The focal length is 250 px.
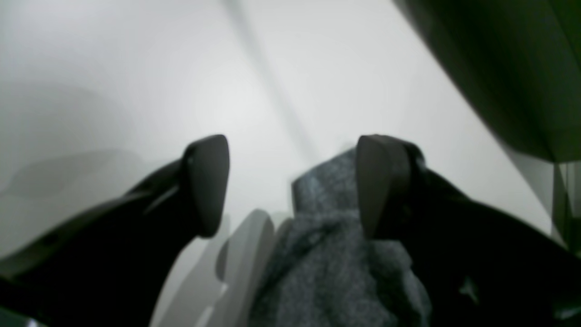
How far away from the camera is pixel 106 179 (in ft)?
0.414

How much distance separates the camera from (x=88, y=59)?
13.0 centimetres

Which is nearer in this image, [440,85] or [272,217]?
[272,217]

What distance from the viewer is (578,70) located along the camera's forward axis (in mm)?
320

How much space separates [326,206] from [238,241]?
2.68 inches

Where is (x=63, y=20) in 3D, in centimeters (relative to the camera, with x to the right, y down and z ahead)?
(-12.3, -7.7, 12.8)

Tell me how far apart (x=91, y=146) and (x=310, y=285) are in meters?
0.150

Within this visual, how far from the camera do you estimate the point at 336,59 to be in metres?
0.225

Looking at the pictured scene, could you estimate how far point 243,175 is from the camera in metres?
0.163

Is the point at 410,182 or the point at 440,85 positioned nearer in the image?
the point at 410,182

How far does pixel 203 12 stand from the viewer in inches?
6.60

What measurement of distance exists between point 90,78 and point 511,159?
1.701 ft

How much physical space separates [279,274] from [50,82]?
0.161 metres

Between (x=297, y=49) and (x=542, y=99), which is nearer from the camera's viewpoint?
(x=297, y=49)

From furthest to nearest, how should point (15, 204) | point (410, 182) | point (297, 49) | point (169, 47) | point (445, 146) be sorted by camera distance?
point (445, 146)
point (297, 49)
point (169, 47)
point (15, 204)
point (410, 182)

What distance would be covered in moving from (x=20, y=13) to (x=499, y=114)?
0.534 m

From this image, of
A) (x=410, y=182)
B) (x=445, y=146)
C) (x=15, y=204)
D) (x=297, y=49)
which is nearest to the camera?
(x=410, y=182)

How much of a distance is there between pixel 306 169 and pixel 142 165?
0.107m

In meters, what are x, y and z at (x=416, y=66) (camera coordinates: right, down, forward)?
(0.142, -0.118, 0.290)

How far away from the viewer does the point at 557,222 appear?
17.61 inches

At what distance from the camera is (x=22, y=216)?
4.25 inches

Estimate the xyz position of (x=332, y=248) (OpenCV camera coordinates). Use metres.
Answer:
(0.026, 0.058, 0.173)

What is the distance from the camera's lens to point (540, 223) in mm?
403
